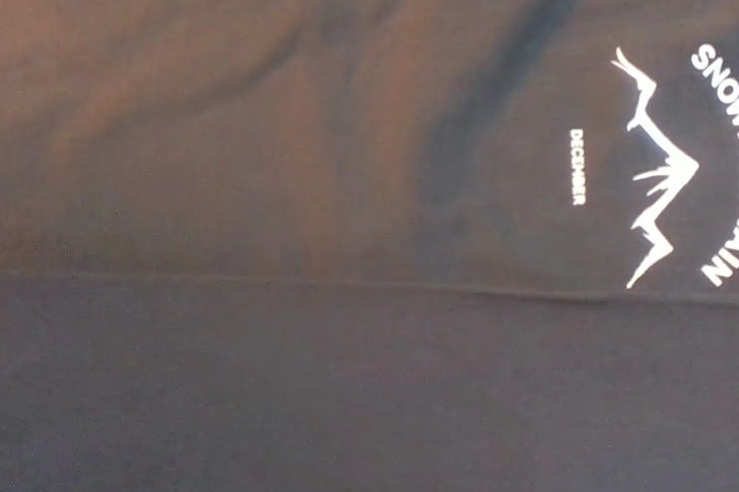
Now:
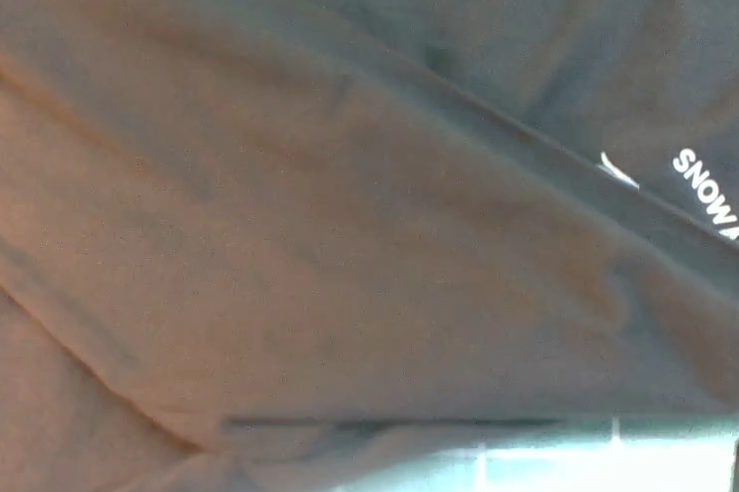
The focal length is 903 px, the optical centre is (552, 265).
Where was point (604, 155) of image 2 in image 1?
[619, 51]
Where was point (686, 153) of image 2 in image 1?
[705, 49]
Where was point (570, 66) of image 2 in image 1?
out of view
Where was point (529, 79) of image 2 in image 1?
out of view
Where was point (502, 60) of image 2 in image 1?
out of view
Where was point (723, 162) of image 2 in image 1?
out of view
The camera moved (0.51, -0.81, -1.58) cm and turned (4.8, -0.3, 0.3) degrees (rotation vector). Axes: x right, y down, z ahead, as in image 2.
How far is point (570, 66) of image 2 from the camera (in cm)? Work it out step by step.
Same point in image 1: out of view, so can't triangulate
Estimated depth ~ 35.9 cm
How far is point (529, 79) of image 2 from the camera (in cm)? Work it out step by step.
Same point in image 1: out of view, so can't triangulate
Estimated depth ~ 35.4 cm
